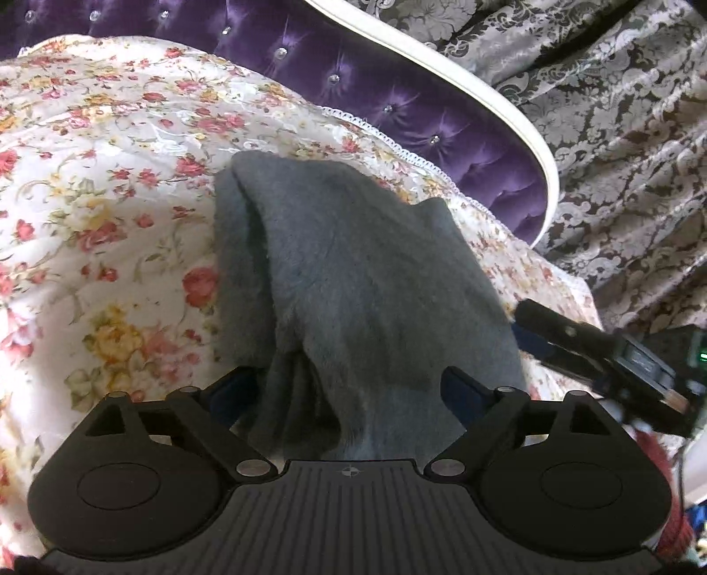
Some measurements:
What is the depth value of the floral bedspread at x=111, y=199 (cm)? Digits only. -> 14.5
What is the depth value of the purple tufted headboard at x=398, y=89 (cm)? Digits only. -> 43.3
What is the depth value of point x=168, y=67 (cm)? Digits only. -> 25.0
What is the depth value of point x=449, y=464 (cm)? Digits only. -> 6.2
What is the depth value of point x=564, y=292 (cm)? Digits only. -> 64.4
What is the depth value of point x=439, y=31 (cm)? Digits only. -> 39.1
